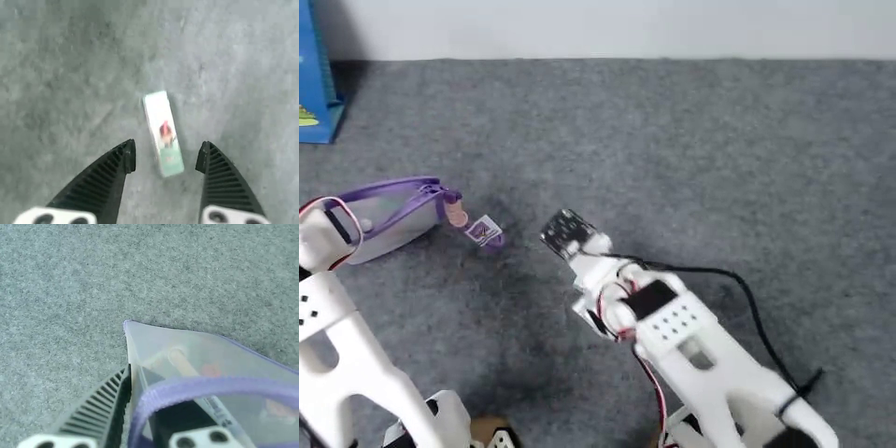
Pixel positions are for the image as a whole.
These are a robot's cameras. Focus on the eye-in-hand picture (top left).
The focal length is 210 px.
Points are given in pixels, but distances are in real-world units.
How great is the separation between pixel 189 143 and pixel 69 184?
10.2 centimetres

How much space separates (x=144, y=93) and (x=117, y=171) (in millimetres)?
76

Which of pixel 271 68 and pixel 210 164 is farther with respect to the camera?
pixel 271 68

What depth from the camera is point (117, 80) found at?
0.164m

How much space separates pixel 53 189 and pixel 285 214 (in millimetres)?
189

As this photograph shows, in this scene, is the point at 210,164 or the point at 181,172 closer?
the point at 210,164

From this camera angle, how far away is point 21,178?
6.11 inches

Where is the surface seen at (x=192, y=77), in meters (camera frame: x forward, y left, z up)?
(0.170, -0.031, 0.028)

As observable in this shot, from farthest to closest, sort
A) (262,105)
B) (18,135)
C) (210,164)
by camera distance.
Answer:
(262,105) → (18,135) → (210,164)

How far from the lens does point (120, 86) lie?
0.538ft

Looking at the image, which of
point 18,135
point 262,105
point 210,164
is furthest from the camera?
point 262,105

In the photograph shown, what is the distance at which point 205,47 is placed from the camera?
172 mm

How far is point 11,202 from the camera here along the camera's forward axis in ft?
0.505

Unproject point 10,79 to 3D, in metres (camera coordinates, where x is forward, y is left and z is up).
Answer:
(0.155, 0.106, 0.024)

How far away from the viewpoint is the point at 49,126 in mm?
158

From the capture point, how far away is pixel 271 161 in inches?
6.93

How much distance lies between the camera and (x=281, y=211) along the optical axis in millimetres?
176

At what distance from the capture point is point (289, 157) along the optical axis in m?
0.178

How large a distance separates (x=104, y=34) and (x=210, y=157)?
120mm

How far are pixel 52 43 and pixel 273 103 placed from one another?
0.602ft

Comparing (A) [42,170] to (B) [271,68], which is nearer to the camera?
(A) [42,170]

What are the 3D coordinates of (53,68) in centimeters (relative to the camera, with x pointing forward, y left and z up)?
(15.9, 7.6, 3.3)

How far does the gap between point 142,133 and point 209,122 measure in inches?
2.17
